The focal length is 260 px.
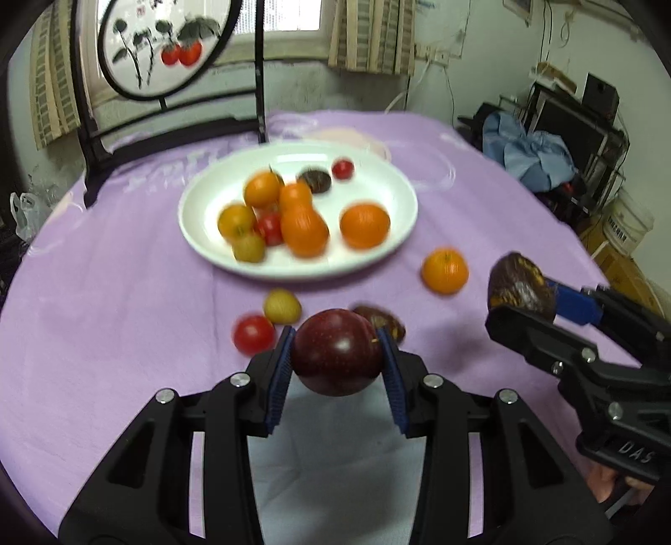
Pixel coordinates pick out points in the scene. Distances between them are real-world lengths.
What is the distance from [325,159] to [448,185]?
17.8cm

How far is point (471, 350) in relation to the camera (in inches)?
7.03

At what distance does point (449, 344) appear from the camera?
183mm

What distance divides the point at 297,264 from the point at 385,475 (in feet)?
0.577

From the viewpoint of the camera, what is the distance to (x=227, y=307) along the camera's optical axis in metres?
0.190

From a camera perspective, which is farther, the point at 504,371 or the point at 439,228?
the point at 439,228

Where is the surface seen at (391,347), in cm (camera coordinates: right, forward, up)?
(2.3, 10.0, -3.3)

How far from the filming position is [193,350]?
163 mm

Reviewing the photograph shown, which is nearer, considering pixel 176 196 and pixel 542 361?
pixel 542 361

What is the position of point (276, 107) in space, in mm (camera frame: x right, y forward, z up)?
(-234, 884, 638)

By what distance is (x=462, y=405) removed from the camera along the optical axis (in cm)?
6.2

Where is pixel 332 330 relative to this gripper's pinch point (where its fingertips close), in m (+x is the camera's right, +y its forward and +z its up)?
(-0.001, -0.034, 0.010)

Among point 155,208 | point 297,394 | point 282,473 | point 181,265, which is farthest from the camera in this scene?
point 155,208

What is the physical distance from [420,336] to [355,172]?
0.234 meters

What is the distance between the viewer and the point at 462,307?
0.680ft

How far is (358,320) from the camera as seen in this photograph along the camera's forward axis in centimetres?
10.2

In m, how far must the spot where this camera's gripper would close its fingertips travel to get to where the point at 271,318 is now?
0.063

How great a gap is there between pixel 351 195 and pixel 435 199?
0.353 feet

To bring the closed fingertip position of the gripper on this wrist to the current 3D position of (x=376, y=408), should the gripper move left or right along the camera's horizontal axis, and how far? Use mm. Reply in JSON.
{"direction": "right", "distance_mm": 27}

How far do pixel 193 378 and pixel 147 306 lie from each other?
8.4cm

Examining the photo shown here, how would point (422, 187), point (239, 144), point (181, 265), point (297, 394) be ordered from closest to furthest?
point (297, 394) → point (181, 265) → point (422, 187) → point (239, 144)

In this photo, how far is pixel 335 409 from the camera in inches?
5.82

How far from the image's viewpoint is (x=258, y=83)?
31.5 centimetres

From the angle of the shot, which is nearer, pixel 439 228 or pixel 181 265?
pixel 181 265

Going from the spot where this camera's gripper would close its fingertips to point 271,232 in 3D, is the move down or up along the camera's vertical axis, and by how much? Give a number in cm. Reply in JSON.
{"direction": "up", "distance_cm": 6.3}

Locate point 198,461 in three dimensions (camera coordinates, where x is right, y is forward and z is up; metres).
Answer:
(-0.087, 0.111, -0.125)

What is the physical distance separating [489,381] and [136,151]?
58.4cm
